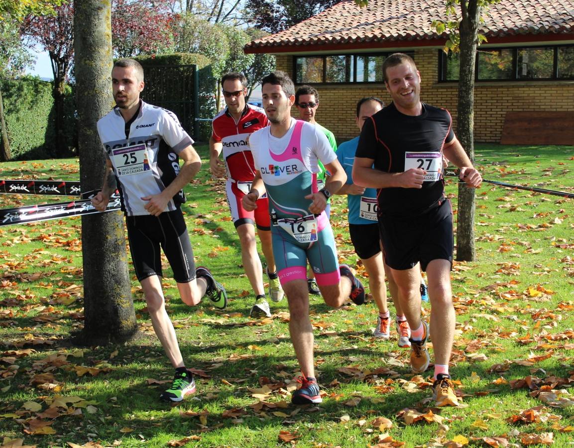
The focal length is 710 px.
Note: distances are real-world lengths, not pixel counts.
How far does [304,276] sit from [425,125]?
4.44 ft

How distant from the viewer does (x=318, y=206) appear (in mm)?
4918

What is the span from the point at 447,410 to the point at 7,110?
22.4 metres

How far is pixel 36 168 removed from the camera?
19.4 meters

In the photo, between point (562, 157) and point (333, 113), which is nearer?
point (562, 157)

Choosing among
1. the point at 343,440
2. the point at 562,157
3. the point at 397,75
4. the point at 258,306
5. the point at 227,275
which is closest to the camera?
the point at 343,440

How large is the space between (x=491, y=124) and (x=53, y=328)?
63.8 ft

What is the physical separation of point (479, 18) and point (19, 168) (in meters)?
14.4

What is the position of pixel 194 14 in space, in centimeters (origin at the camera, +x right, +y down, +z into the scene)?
(-605, -1379, 4647)

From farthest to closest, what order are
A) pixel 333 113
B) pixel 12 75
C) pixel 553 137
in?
pixel 12 75 → pixel 333 113 → pixel 553 137

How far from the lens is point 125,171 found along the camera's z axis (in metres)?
5.17

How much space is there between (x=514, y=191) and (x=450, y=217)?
9357mm

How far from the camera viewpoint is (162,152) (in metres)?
5.23

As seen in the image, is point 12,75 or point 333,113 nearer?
point 333,113

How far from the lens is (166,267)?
9.28 m

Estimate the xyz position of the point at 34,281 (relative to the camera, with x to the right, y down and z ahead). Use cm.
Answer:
(-299, 69, 837)

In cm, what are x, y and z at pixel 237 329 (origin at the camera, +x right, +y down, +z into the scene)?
(-46, 98, 657)

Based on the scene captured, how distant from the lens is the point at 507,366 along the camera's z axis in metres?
5.30

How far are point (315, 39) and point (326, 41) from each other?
0.41 metres

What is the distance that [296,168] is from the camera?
5.12m

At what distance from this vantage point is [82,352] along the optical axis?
5.86 meters

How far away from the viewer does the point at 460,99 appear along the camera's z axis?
9.02 m

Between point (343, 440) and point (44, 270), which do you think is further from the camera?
point (44, 270)
